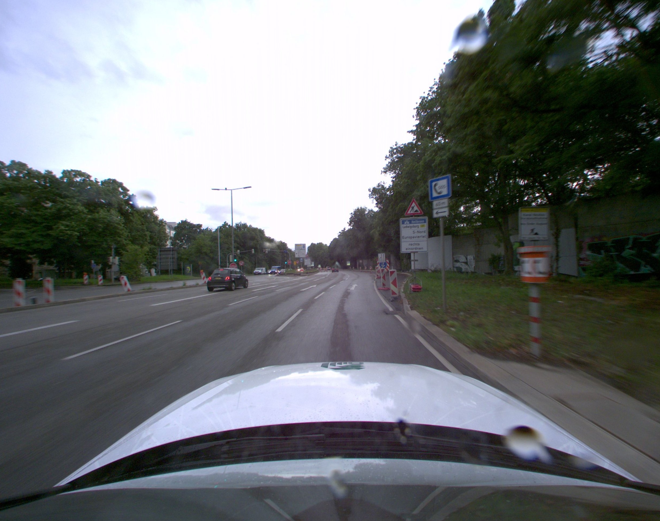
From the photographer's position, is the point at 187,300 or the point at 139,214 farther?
the point at 139,214

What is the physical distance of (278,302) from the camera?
10.6m

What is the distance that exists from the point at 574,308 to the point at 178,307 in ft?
40.8

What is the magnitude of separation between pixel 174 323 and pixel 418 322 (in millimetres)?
6373

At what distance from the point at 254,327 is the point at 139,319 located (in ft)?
12.4

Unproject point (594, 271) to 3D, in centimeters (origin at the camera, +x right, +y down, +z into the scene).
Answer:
(1160, 47, 1101)

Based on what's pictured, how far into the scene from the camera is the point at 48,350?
500cm

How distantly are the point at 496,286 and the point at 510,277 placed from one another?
2.69 meters

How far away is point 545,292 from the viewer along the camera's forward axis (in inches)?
360

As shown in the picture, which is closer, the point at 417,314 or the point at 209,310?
the point at 417,314

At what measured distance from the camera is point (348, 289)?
15957 millimetres

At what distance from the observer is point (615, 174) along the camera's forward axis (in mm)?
6430

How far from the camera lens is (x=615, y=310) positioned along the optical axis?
6.08 metres

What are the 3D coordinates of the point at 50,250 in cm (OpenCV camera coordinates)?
(-3807, -133, 3701)

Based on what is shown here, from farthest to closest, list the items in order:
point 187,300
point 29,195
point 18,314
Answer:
point 29,195, point 187,300, point 18,314

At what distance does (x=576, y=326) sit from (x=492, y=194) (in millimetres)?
11605

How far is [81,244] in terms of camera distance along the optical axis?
3971 cm

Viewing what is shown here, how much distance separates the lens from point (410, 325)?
20.8 feet

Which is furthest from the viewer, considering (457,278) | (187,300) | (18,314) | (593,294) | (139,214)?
(139,214)

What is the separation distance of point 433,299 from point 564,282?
571 cm

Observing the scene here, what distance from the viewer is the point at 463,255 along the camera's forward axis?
27407 mm

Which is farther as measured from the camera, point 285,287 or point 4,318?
point 285,287

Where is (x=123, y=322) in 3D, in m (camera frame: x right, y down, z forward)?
(-5.69, 1.70, 7.38)
